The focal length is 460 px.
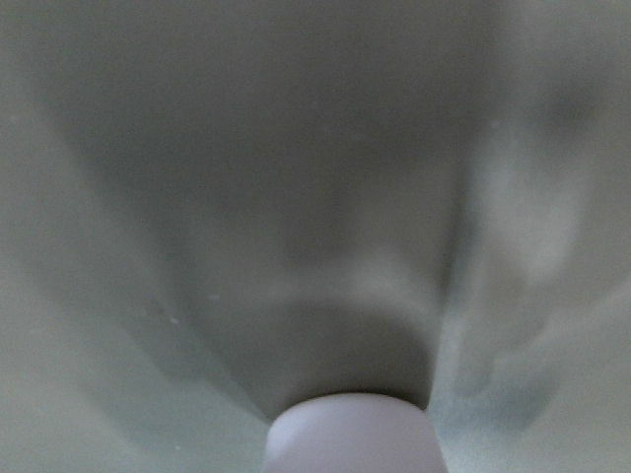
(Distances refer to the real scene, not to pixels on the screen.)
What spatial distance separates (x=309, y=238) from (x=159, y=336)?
2.12 inches

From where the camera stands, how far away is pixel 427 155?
0.259 feet

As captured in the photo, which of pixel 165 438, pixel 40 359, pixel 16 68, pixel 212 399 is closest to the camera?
pixel 16 68

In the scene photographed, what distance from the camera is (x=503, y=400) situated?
15.2 cm

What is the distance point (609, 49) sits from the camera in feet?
0.217

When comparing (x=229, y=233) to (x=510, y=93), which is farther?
(x=229, y=233)

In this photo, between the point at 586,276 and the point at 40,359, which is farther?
the point at 40,359

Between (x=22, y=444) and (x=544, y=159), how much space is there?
20.2 cm

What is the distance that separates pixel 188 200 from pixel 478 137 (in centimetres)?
5.3

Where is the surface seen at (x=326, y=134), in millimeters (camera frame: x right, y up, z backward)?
(2, 17, -76)

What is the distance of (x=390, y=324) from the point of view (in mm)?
118

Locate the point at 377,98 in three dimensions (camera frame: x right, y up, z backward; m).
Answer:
(0.009, 0.021, -0.071)

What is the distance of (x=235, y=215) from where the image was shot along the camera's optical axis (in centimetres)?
8.8

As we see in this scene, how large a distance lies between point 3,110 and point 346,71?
54mm

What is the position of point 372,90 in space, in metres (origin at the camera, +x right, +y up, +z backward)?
(0.009, 0.022, -0.070)

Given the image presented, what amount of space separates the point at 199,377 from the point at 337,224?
75 millimetres

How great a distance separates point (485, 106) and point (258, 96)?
1.41 inches

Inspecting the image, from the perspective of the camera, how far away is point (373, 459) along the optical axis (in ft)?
0.417

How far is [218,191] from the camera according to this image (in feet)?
0.276

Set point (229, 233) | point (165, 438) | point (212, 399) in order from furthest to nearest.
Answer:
point (165, 438), point (212, 399), point (229, 233)

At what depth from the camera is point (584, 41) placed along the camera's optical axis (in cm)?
6.5

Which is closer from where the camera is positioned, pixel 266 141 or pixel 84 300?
pixel 266 141

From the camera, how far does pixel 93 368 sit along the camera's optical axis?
0.429ft
